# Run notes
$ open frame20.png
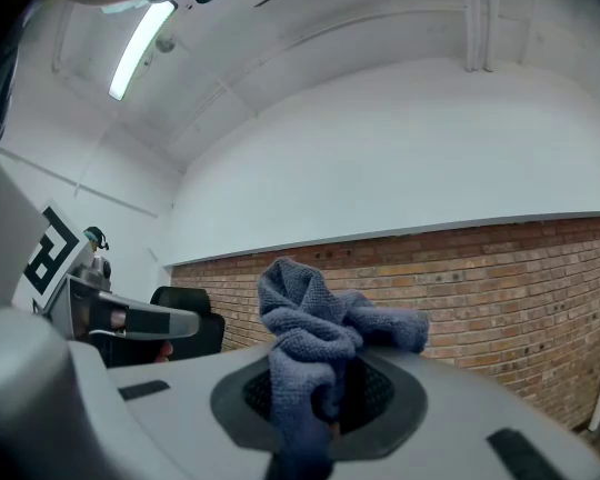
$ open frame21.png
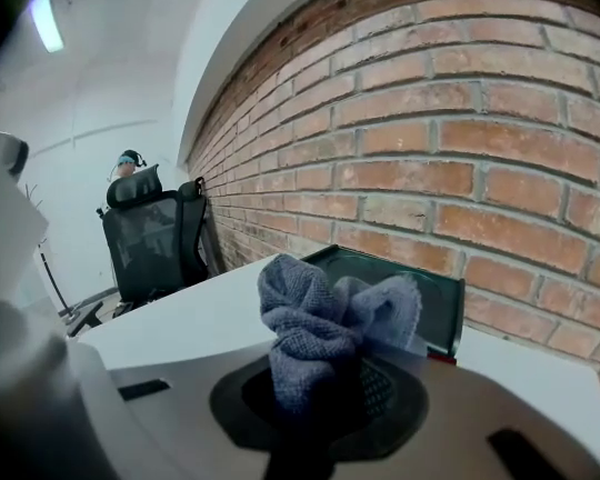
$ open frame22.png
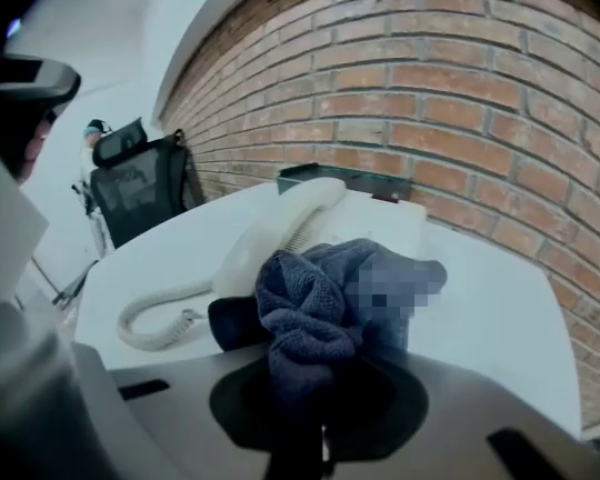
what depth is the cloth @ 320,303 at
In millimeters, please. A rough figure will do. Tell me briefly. Maybe 80 mm.
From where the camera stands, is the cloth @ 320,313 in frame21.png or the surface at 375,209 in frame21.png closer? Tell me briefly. The cloth @ 320,313 in frame21.png is closer to the camera.
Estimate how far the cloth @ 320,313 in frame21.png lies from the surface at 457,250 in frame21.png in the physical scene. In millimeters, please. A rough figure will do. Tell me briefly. Looks like 230 mm.
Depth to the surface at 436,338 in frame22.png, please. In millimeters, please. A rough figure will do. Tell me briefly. About 122 mm.
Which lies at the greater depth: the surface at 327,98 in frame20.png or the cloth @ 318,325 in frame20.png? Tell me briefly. The surface at 327,98 in frame20.png, by depth.
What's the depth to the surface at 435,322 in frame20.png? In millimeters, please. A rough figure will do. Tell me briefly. Close to 564 mm.
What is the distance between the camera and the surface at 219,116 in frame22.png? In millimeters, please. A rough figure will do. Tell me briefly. Its depth is about 660 mm.
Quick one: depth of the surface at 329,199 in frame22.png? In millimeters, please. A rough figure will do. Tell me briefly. It's 202 mm away.
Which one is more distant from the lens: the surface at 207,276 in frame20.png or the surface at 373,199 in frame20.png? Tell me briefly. The surface at 207,276 in frame20.png is deeper.
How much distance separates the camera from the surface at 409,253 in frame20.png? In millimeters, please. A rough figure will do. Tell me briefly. Looks like 726 mm.
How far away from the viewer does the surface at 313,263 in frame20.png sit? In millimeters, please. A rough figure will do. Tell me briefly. Around 1002 mm.
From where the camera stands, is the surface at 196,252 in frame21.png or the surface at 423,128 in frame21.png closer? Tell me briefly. That's the surface at 423,128 in frame21.png.
